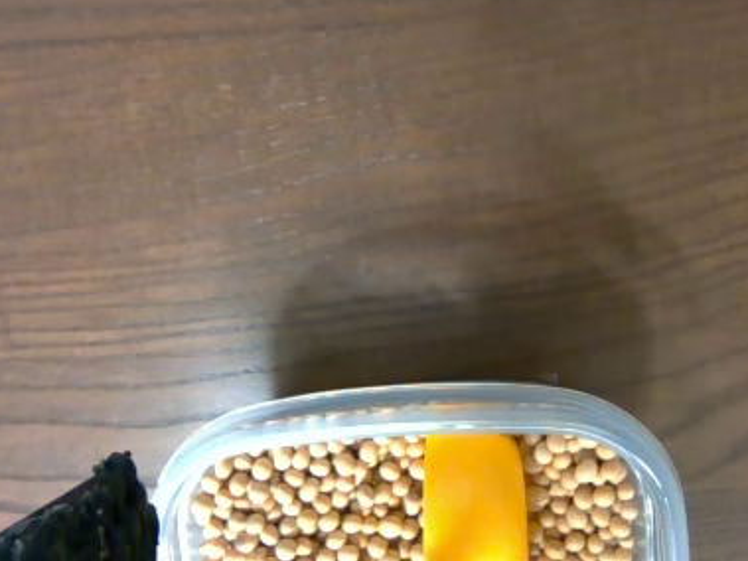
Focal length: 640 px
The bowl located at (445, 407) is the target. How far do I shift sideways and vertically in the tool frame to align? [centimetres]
Left by 0.1 cm, down by 4.1 cm

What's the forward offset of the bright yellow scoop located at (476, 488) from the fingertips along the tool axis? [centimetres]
Approximately 7.3 cm

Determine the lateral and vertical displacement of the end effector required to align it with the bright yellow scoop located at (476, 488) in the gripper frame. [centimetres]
Right by 0.9 cm, down by 6.7 cm

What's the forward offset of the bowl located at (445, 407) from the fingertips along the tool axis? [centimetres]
Approximately 7.7 cm

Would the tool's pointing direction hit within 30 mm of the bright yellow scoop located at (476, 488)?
No

